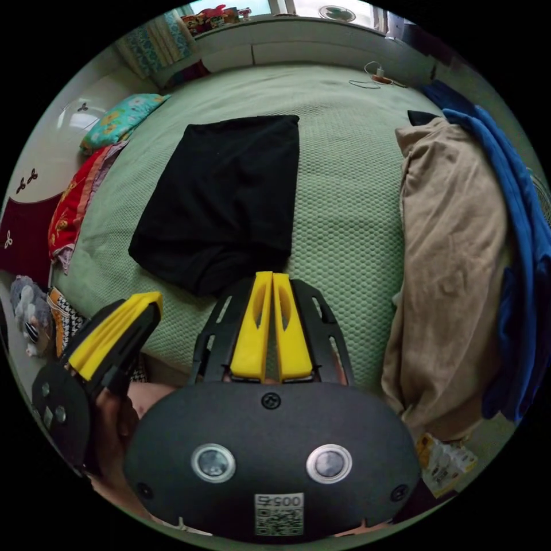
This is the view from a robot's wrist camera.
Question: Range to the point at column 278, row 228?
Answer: About 18.2 cm.

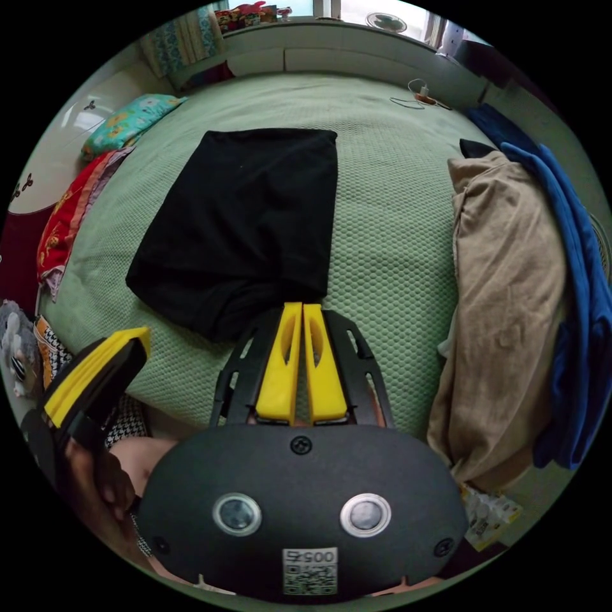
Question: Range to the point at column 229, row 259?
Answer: About 17.5 cm.

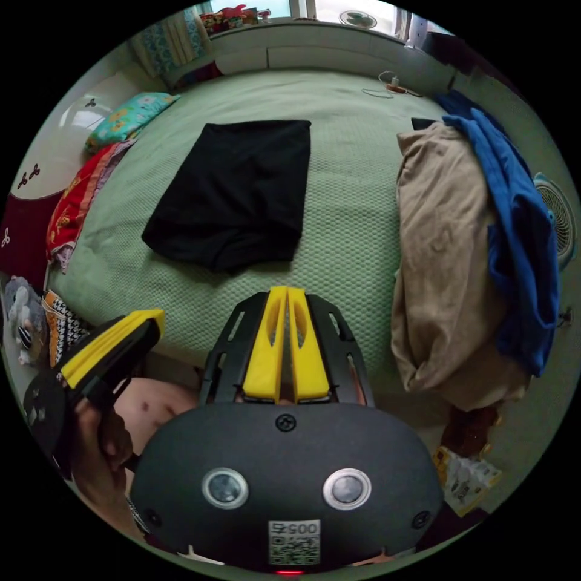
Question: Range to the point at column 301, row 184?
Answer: About 22.1 cm.

